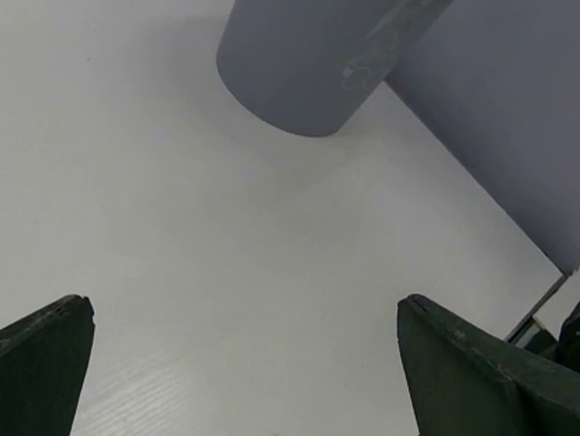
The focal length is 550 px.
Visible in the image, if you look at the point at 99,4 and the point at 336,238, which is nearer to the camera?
the point at 336,238

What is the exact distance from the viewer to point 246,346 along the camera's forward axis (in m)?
0.462

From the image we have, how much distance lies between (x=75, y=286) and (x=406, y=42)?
0.421 meters

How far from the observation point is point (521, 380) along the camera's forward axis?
0.282 feet

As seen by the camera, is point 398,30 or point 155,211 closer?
point 155,211

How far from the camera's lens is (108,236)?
0.461 m

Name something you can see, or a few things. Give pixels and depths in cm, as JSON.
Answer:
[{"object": "bin", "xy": [326, 30], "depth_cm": 56.8}]

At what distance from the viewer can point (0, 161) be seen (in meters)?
0.454

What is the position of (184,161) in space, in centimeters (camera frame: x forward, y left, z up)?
(56.0, 10.8, 5.8)

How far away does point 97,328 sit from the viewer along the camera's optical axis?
0.408m

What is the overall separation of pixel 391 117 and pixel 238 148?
0.301 m

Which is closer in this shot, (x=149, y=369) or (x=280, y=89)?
(x=149, y=369)

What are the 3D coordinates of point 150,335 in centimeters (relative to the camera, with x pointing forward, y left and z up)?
(42.6, 11.0, -9.3)

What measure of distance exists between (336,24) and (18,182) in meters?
0.337

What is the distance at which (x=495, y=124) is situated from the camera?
33.32 inches

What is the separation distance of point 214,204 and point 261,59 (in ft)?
0.611

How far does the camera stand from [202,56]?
68.6cm

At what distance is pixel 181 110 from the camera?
606 mm
